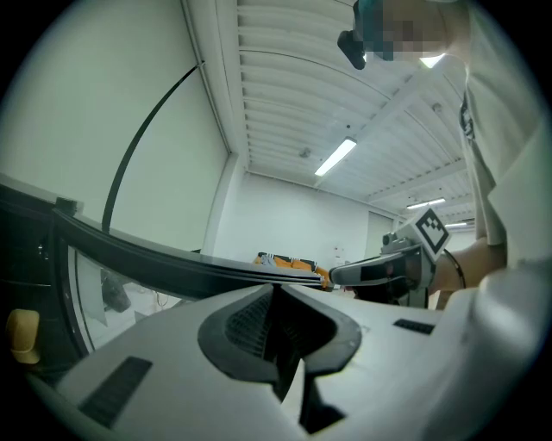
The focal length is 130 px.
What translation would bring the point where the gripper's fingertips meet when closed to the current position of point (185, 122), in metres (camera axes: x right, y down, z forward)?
(-0.927, -1.062, 0.889)

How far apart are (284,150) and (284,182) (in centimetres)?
115.7

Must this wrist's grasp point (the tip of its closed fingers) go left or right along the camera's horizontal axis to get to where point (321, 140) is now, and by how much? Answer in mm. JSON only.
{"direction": "right", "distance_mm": 845}

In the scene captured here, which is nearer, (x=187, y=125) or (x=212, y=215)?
(x=187, y=125)

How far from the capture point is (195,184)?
1581mm

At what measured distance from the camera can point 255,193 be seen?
3.522 metres

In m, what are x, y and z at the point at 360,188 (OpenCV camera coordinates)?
(2.576, -0.969, 3.478)

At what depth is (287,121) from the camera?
1846mm

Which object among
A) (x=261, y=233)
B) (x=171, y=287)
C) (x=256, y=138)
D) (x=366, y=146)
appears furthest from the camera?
(x=261, y=233)

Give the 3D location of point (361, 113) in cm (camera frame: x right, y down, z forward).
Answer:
(122.0, -150.7, 131.6)

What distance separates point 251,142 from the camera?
8.373 ft

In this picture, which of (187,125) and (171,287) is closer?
(171,287)

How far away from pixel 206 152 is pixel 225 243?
2002 mm

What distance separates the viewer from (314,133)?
1986 millimetres

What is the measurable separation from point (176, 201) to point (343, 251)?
4.319m

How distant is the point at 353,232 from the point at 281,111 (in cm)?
396.0

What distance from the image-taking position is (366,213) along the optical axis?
13.532ft

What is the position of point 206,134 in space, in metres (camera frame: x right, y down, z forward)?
(-0.934, -1.170, 1.473)

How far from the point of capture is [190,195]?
59.64 inches

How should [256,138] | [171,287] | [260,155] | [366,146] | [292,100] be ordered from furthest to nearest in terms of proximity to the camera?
[260,155] → [256,138] → [366,146] → [292,100] → [171,287]

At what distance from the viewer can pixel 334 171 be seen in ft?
9.942

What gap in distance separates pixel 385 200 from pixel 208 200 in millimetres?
5133

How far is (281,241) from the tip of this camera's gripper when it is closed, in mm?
3439

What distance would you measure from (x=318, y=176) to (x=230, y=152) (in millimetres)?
2308

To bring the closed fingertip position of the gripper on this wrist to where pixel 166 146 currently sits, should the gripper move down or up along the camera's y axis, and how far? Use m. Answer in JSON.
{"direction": "up", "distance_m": 0.717}

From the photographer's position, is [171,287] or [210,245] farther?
[210,245]

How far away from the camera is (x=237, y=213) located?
3.368 m
